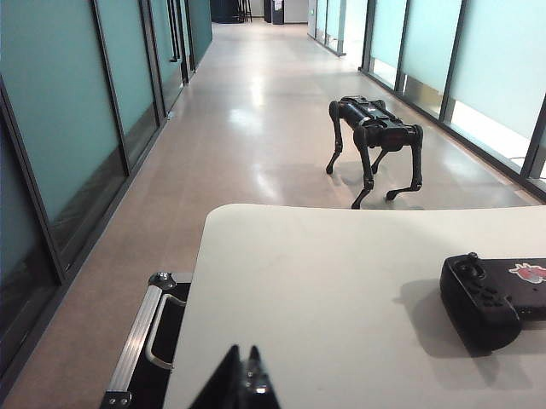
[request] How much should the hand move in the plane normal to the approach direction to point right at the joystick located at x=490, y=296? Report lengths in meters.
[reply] Aligning the claw with the joystick located at x=490, y=296 in gripper coordinates takes 0.206 meters to the right and 0.175 meters down.
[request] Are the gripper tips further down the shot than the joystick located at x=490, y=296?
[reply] Yes.
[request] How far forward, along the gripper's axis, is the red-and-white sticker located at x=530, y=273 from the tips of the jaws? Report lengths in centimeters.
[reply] Approximately 27.2 centimeters.
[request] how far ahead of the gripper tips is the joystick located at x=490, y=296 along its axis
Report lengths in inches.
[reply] 8.6 inches ahead.
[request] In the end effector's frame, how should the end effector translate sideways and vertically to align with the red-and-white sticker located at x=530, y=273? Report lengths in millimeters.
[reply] The sideways and vertical offset from the gripper's axis to the red-and-white sticker located at x=530, y=273 is 278 millimeters to the right and 189 millimeters down.
